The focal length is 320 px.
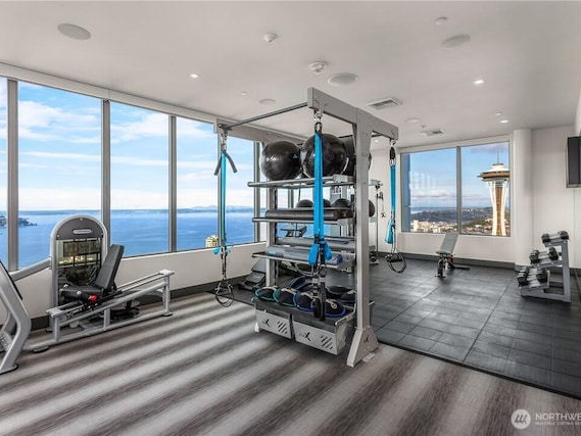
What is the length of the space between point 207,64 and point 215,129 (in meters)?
0.80

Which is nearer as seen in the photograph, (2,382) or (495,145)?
(2,382)

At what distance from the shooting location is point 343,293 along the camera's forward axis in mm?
3527

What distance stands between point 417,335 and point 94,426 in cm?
303

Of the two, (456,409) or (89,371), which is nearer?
(456,409)

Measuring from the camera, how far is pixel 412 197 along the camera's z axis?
887 centimetres

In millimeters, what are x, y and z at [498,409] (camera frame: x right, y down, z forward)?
(1445, 1333, 2270)

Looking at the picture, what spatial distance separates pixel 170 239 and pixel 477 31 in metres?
4.72

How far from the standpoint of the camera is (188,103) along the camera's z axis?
16.5 ft

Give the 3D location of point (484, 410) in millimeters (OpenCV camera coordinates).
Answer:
(1339, 1333, 2256)

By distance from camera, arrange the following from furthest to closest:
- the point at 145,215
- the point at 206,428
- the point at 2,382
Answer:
the point at 145,215, the point at 2,382, the point at 206,428

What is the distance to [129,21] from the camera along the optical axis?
2.78 metres

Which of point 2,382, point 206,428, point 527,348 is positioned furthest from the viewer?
point 527,348

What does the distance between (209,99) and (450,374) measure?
14.9 feet

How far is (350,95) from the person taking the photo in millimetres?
4629

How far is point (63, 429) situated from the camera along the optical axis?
6.63 ft

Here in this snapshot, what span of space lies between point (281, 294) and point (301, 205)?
1310 millimetres

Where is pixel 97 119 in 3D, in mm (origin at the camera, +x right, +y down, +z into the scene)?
(-2666, -1353, 4389)

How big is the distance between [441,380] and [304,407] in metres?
1.18

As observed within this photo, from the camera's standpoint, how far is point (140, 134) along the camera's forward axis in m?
4.86

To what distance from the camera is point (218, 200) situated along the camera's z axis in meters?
5.80

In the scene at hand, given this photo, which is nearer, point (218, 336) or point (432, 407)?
point (432, 407)

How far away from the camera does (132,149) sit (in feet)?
15.5
